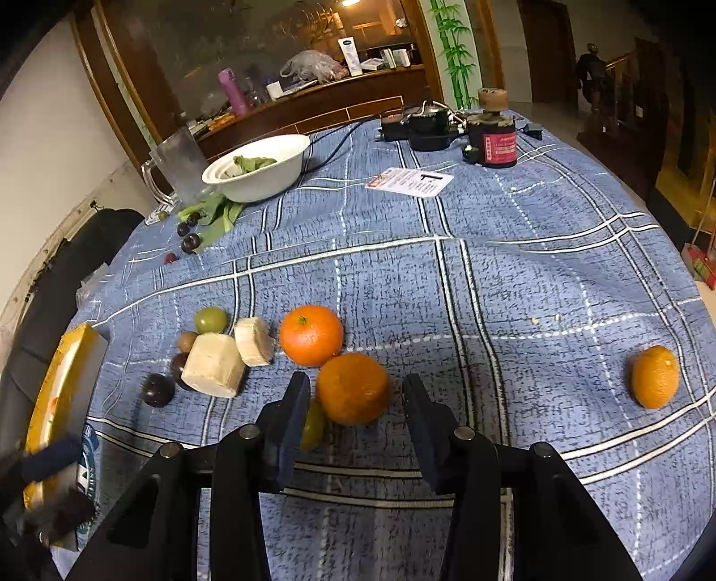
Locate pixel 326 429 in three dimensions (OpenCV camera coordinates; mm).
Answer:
(-14, 62, 131)

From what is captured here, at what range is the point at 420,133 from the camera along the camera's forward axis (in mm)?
291

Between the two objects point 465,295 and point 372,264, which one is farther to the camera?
point 372,264

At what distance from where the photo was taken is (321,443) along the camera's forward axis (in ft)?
0.418

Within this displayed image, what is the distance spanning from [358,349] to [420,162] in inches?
9.85

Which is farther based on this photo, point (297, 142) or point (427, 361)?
point (297, 142)

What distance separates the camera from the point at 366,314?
0.168m

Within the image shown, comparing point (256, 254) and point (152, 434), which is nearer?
point (152, 434)

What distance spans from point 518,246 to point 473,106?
1.117 m

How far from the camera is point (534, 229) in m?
0.177

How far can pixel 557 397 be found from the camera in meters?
0.102

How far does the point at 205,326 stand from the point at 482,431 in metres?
0.193

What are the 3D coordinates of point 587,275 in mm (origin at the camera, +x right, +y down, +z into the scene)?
(152, -21, 129)

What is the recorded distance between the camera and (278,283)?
0.202 meters

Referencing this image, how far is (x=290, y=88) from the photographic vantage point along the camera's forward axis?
32.22 inches

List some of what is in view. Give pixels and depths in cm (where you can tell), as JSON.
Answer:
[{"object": "glass mug", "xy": [178, 165]}, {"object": "card", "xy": [412, 180], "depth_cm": 26.4}, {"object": "green fruit", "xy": [313, 425], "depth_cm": 12.0}, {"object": "white bowl", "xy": [264, 174], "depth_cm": 28.0}]

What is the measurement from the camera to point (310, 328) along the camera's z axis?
0.143 meters

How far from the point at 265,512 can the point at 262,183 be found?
32.2 cm
